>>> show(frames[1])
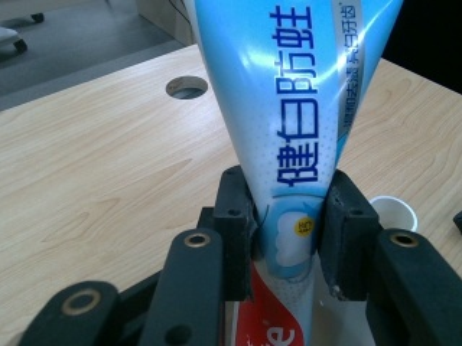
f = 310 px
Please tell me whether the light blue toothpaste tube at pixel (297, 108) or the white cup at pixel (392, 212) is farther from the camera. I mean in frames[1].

The white cup

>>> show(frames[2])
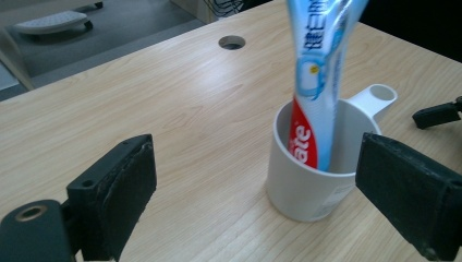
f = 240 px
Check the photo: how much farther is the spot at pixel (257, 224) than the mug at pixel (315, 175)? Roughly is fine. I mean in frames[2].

61 mm

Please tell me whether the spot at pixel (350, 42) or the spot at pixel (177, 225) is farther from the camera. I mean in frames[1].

The spot at pixel (177, 225)

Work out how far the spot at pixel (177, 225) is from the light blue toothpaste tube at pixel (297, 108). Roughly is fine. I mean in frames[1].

190 mm

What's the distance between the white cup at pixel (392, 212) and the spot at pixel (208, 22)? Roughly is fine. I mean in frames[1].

118 mm

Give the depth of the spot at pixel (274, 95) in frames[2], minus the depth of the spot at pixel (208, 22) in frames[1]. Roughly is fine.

262 mm

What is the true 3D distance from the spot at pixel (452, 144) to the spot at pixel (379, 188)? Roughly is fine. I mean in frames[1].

110 mm

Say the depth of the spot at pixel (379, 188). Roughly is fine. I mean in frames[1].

270 mm

